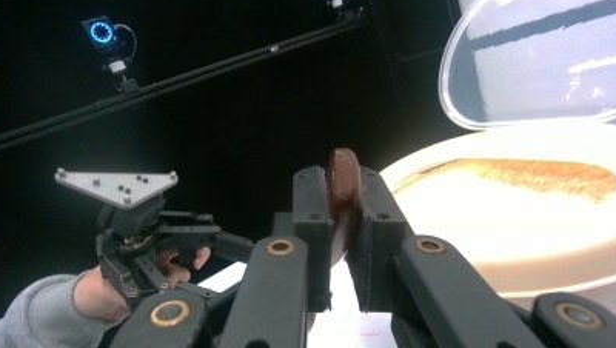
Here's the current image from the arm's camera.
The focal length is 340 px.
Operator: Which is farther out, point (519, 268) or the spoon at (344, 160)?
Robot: Point (519, 268).
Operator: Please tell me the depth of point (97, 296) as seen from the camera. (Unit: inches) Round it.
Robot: 13 inches.
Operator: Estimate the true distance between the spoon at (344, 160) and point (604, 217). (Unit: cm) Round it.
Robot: 15 centimeters.
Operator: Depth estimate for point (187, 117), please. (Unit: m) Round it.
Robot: 1.15 meters.
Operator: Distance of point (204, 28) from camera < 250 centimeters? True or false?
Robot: True.
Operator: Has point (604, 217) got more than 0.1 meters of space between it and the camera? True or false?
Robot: True.
